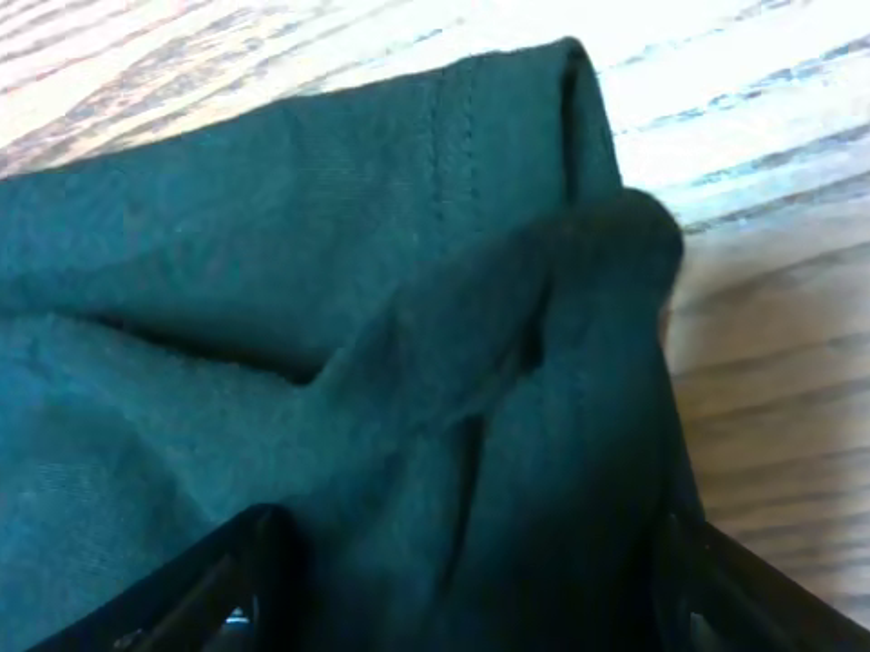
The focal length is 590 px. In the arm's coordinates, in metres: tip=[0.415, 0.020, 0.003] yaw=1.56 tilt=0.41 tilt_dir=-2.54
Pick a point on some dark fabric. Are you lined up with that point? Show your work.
Dark fabric: at (299, 308)
Where the gripper would land: (480, 512)
Error right in the image ~ -0.035 m
Error up in the image ~ 0.036 m
Image right, in the arm's axes = (cos(yaw), sin(yaw)) = (cos(1.56), sin(1.56)) = (0.011, 1.000)
Image up, in the arm's axes = (-sin(yaw), cos(yaw)) = (-1.000, 0.011)
Move = error right * image right + error up * image up = -0.035 * (0.011, 1.000) + 0.036 * (-1.000, 0.011) = (-0.036, -0.035) m
New position = tip + move = (0.415, 0.020) + (-0.036, -0.035) = (0.379, -0.015) m
Length of the move = sqrt((-0.036)**2 + (-0.035)**2) = 0.050 m
Lined up (within 0.02 m)? 0.050 >= 0.02, so no
